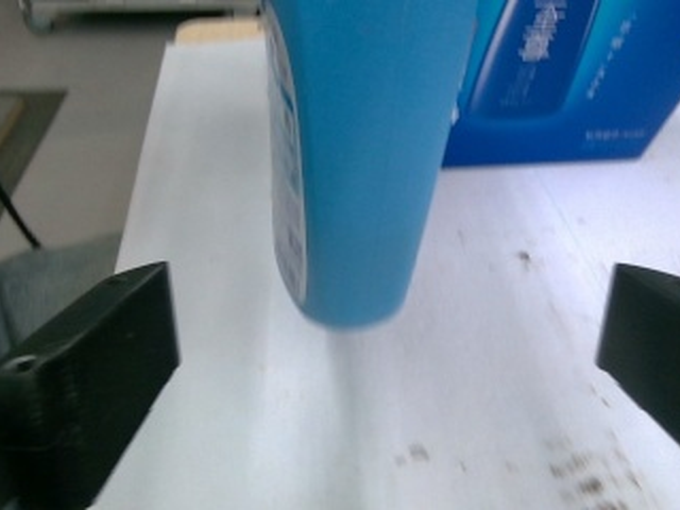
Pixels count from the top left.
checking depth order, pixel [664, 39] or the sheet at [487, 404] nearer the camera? the sheet at [487, 404]
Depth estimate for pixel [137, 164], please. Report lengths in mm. about 1293 mm
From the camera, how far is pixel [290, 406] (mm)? about 233 mm
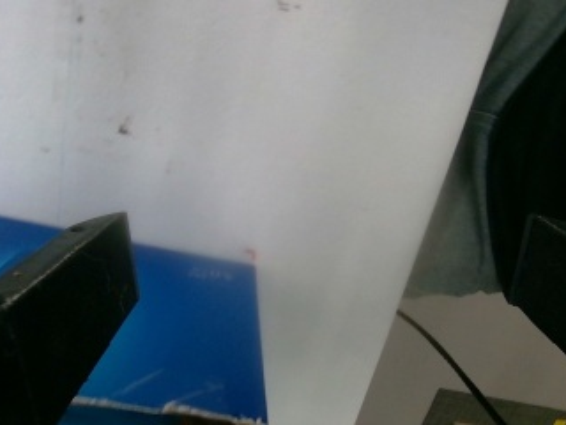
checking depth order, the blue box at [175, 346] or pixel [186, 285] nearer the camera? the blue box at [175, 346]
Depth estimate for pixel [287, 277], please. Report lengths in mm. about 331 mm
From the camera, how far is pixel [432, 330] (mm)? about 1128 mm
